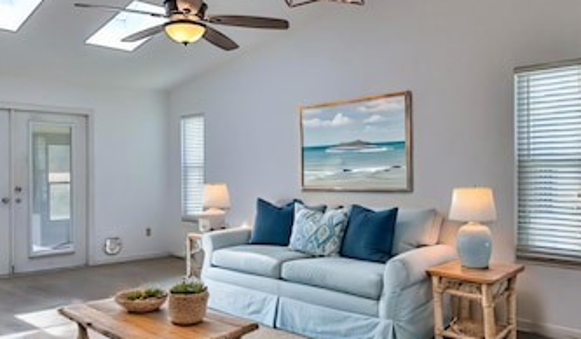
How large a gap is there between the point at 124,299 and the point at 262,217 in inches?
81.9

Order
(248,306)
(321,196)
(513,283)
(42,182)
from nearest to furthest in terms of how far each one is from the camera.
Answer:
(513,283) < (248,306) < (321,196) < (42,182)

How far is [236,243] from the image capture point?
4.92 meters

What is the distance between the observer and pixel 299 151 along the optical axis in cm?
540

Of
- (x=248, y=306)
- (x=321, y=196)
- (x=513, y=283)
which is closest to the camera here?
(x=513, y=283)

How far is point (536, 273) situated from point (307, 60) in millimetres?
2934

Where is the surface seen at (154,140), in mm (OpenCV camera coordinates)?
(-1946, -409, 7342)

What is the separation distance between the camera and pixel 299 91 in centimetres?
540

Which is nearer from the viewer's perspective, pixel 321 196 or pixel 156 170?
pixel 321 196

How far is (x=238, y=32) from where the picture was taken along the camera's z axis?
547 centimetres

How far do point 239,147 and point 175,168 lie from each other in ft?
5.24

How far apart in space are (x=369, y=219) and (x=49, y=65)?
164 inches

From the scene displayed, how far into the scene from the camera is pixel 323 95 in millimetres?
5154

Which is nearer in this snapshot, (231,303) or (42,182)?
(231,303)

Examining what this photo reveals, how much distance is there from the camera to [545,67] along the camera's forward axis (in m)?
3.67

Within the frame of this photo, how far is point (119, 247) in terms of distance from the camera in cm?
699

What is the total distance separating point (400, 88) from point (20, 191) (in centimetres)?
468

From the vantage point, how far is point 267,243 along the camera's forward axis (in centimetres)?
481

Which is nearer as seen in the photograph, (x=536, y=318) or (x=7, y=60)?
(x=536, y=318)

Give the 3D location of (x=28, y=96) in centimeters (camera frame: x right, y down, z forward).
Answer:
(-315, -87, 620)

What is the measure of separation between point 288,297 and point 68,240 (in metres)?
3.92

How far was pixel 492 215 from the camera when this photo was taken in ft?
11.8

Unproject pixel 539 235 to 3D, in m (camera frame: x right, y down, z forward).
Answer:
(1.84, 0.48, 3.76)
